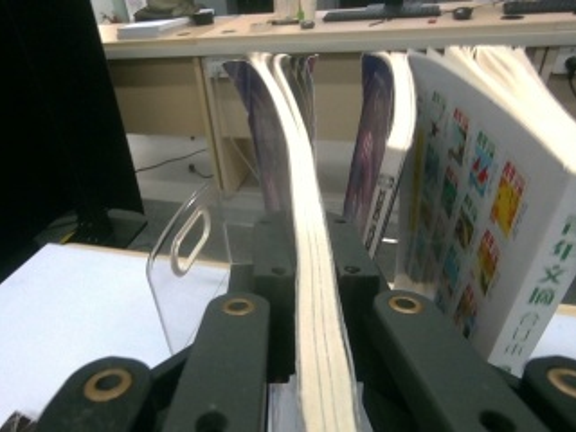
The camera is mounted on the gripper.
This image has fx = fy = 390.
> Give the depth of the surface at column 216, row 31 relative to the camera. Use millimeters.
1577 mm
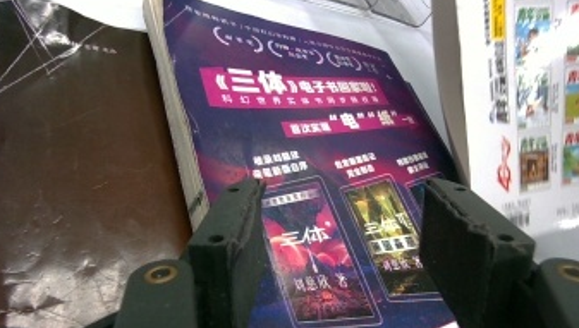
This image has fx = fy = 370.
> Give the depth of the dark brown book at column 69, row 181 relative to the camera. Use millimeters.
143 mm
